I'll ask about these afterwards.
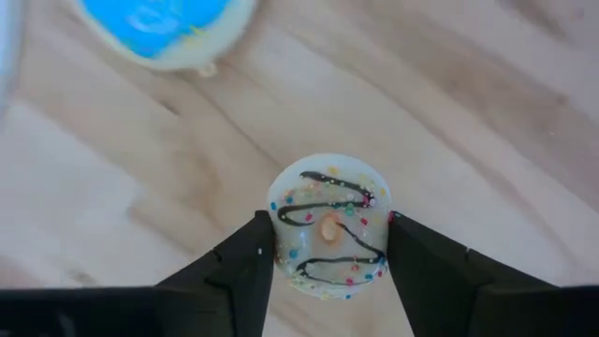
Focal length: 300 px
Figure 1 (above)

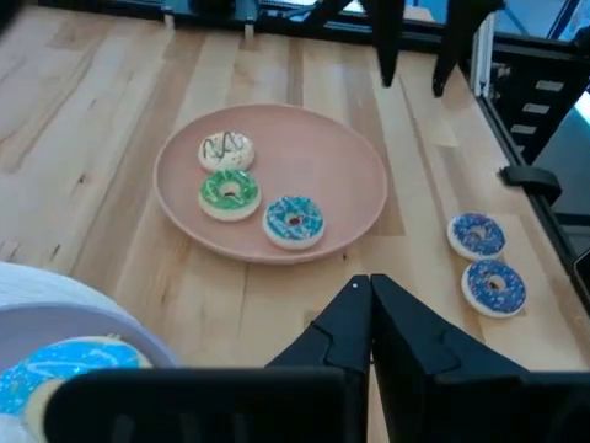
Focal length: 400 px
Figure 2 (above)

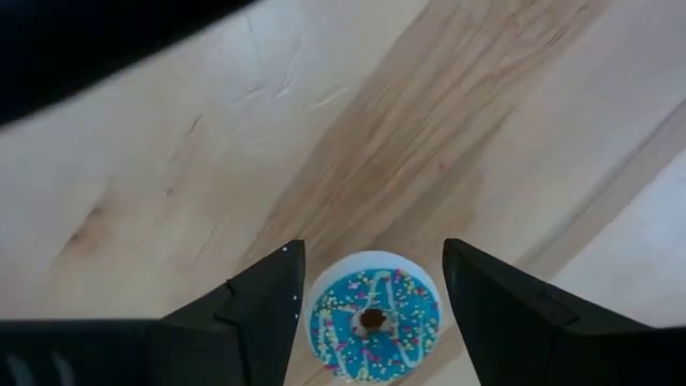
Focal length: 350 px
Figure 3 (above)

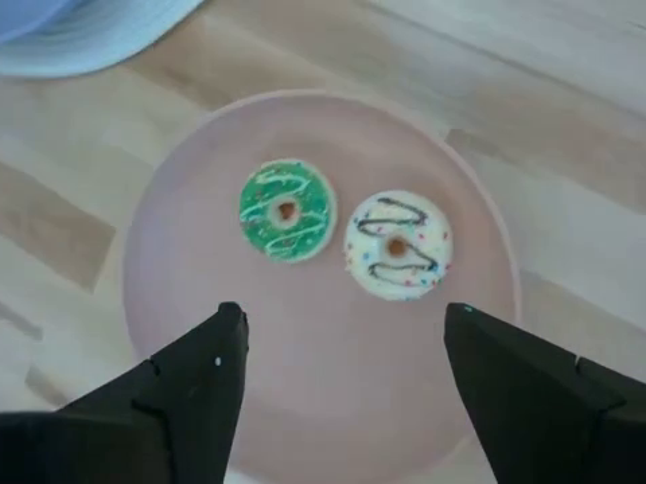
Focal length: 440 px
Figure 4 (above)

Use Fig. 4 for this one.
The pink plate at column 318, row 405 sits 23 cm from the camera.
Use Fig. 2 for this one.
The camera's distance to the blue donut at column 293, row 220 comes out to 32 cm.
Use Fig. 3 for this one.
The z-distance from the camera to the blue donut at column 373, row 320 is 12 cm.
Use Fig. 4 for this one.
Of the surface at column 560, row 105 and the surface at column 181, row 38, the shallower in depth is the surface at column 560, row 105.
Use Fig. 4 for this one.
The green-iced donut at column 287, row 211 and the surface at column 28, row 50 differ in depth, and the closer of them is the green-iced donut at column 287, row 211.
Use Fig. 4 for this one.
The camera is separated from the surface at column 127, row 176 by 25 cm.
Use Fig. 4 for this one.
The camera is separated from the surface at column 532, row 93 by 20 cm.
